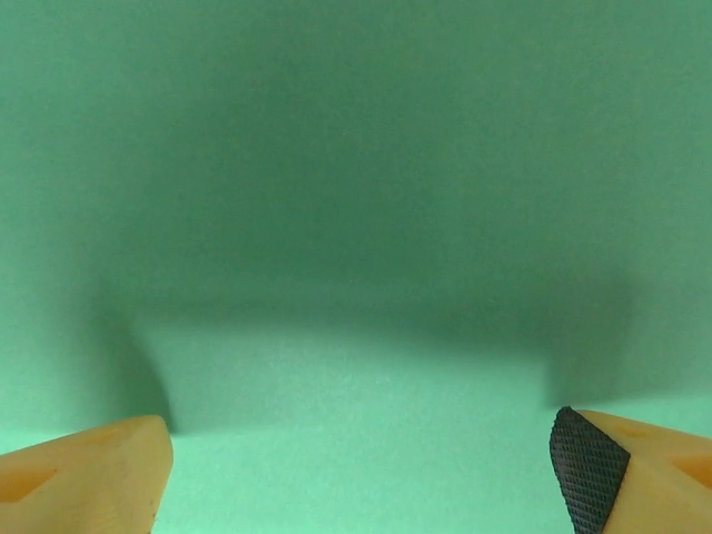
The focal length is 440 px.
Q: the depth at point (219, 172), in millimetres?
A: 77
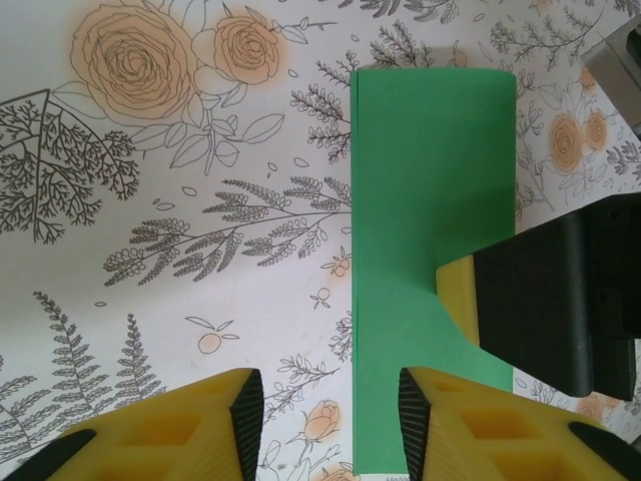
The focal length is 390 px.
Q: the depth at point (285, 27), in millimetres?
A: 160
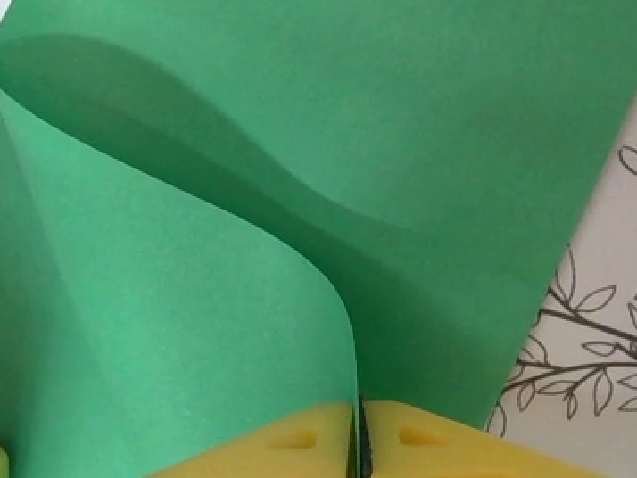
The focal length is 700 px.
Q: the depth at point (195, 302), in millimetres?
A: 107
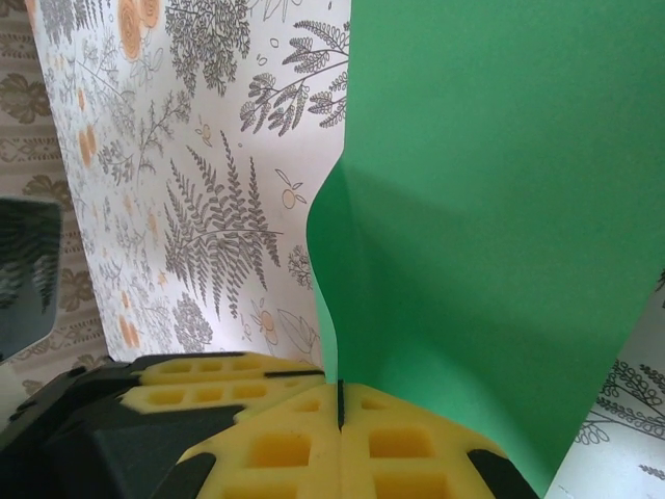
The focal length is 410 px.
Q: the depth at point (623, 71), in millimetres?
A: 74
